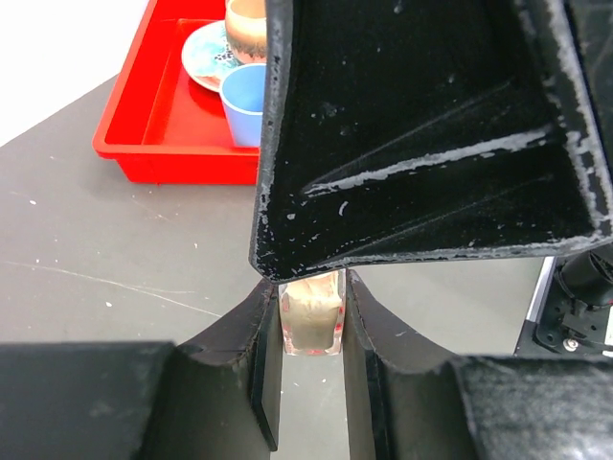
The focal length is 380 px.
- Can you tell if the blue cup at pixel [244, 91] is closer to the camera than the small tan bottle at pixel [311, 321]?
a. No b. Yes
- a
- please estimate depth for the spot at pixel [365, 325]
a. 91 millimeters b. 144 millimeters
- a
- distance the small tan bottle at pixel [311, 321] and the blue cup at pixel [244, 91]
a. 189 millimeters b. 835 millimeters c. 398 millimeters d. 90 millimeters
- c
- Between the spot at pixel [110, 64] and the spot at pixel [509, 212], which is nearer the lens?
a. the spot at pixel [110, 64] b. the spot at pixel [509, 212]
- b
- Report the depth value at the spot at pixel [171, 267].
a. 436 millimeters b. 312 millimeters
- a
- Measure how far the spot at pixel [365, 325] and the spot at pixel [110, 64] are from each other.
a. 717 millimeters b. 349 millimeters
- a
